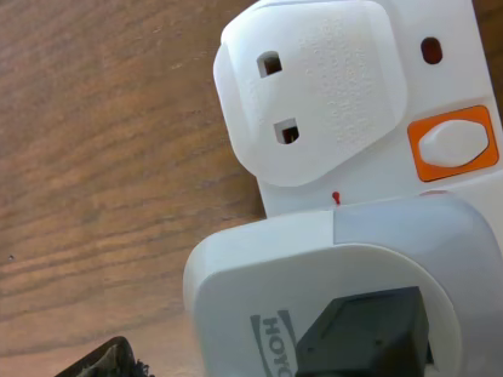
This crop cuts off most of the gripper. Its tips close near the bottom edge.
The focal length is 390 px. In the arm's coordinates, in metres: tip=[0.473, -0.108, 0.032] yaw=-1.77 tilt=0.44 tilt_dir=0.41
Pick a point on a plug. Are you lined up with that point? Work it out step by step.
Plug: pixel (310, 79)
Spot straight below the gripper: (293, 360)
Error right in the picture ≈ 0.001 m
Error up in the picture ≈ 0.069 m
Picture right, in the arm's axes = (cos(yaw), sin(yaw)) = (cos(-1.77), sin(-1.77)) = (-0.198, -0.980)
Picture up, in the arm's axes = (-sin(yaw), cos(yaw)) = (0.980, -0.198)
Move = error right × picture right + error up × picture up = 0.001 × (-0.198, -0.980) + 0.069 × (0.980, -0.198) = (0.067, -0.015) m
Target = tip + move = (0.473, -0.108) + (0.067, -0.015) = (0.540, -0.123) m
Distance to move = √(0.067² + (-0.015)²) = 0.069 m
Lined up (within 0.02 m)? 0.069 ≥ 0.02, so no
